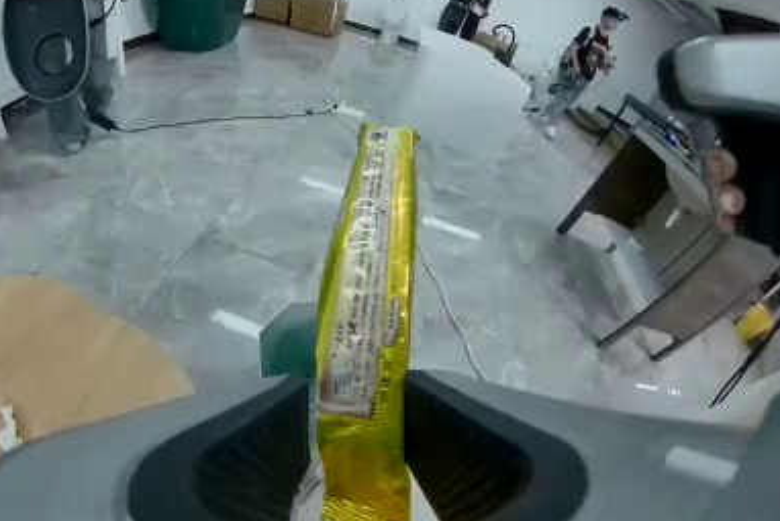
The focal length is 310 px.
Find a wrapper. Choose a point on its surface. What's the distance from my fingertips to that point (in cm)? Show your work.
Where the fingertips would meet: at (374, 360), depth ~ 11.0 cm
Wrapper: at (370, 301), depth ~ 11.6 cm
Ahead = object depth - fingertip depth = 11.6 - 11.0 = 0.6 cm
Right of the fingertips ~ -0.1 cm
Down from the fingertips ~ -2.2 cm
Straight-line distance = sqrt(ahead**2 + right**2 + down**2) = sqrt(0.6**2 + (-0.1)**2 + (-2.2)**2) = 2.3 cm
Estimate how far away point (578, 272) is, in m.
1.401
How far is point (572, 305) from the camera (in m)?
1.214
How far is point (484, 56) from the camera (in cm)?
219.7
